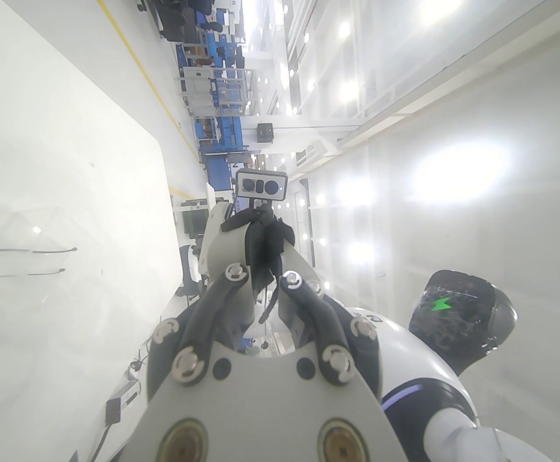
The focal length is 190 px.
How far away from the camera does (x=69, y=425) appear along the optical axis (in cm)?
24.3

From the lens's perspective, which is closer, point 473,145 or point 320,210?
point 473,145

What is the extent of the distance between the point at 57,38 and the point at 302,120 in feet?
13.031

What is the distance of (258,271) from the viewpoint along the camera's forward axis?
0.145 meters

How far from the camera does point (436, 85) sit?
2.090m

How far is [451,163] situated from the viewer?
2.205m

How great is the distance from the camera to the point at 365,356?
7.2cm

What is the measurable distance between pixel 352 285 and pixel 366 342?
5341 millimetres

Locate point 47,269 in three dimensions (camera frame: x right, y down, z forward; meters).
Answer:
(-0.282, 0.051, 0.248)

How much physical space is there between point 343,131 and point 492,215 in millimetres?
2873

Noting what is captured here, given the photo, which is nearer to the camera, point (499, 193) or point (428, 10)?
point (499, 193)

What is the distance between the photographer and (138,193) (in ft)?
1.669

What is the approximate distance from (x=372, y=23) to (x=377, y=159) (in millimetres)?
2218

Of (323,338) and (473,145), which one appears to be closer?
(323,338)

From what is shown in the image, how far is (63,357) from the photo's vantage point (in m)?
0.253

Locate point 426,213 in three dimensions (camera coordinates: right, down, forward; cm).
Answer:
(217.8, -21.9, 271.1)

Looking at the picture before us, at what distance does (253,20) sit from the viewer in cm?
543.1

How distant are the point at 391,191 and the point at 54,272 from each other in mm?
3796

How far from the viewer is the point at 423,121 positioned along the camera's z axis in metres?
2.615

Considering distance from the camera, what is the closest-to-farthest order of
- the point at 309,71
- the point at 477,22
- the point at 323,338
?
the point at 323,338 < the point at 477,22 < the point at 309,71

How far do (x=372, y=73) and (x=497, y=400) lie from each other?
5083 millimetres

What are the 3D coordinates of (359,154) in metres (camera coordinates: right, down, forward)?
(1.853, -1.532, 3.999)

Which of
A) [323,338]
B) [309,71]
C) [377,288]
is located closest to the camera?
[323,338]
